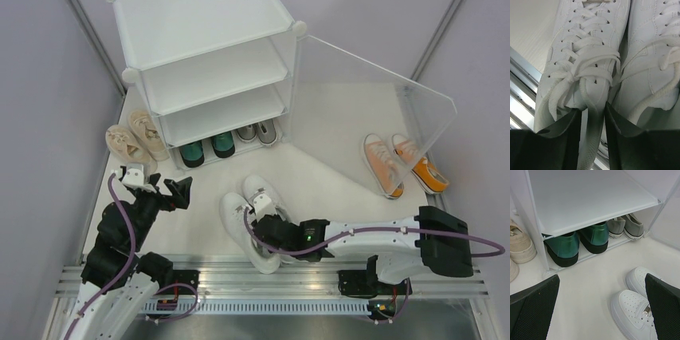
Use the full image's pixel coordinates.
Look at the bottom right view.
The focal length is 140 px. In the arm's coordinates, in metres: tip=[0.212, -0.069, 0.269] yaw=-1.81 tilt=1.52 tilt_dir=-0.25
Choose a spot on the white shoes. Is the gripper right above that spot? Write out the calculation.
White shoes: pixel (635, 311)
Going straight down, the gripper lands at: (583, 328)
Gap right in the picture ≈ 0.119 m
Gap up in the picture ≈ 0.030 m
Picture right, in the arm's axes = (cos(yaw), sin(yaw)) = (cos(-1.81), sin(-1.81)) = (-0.237, -0.972)
Picture up, in the arm's axes = (-sin(yaw), cos(yaw)) = (0.972, -0.237)
Move = gap right × picture right + gap up × picture up = 0.119 × (-0.237, -0.972) + 0.030 × (0.972, -0.237) = (0.001, -0.123) m
New position = tip + move = (0.212, -0.069) + (0.001, -0.123) = (0.213, -0.192) m
Length of the move = √(0.001² + (-0.123)²) = 0.123 m
Lined up (within 0.02 m)? 0.123 ≥ 0.02, so no
